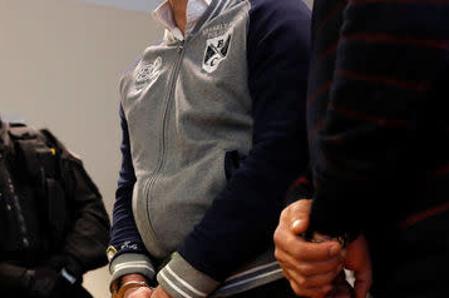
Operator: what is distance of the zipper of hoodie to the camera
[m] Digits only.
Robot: 1.62
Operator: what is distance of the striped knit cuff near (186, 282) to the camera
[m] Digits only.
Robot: 1.45
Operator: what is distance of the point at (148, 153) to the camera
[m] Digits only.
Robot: 1.66
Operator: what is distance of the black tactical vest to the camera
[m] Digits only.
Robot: 2.49
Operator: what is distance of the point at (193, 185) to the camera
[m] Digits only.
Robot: 1.54
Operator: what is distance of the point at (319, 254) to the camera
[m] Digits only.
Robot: 1.23
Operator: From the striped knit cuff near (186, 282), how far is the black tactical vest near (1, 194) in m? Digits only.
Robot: 1.18
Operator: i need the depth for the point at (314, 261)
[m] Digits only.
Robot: 1.24
